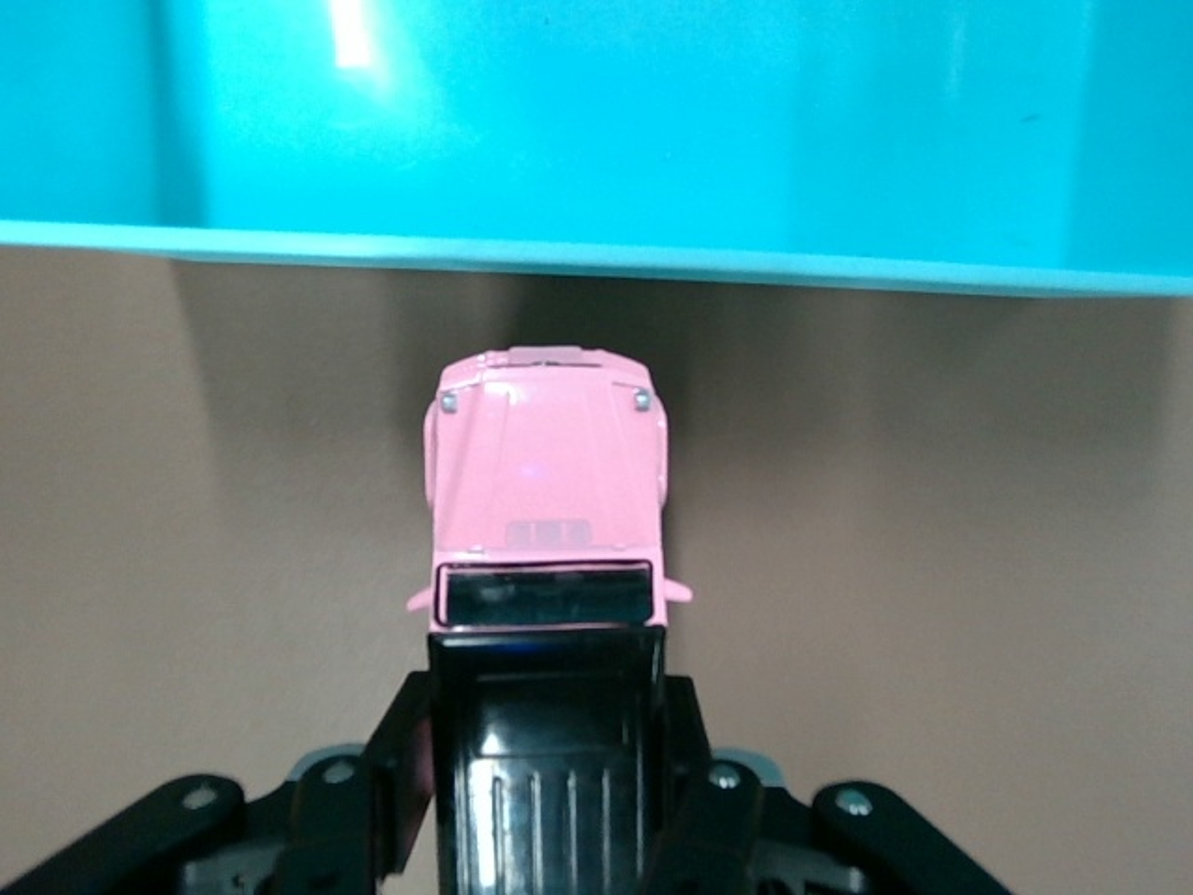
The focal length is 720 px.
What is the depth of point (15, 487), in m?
0.228
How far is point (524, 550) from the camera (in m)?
0.140
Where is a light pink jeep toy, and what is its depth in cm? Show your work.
Position in the image: (545, 437)
Endpoints: (542, 347), (550, 626)
Apparent span = sqrt((550 - 542)^2 + (626 - 347)^2) = 279 px
Actual span: about 5.7 cm
Distance = focal length * actual span / apparent span = 720 * 5.7 / 279 = 14.7 cm
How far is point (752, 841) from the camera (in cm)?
9.9
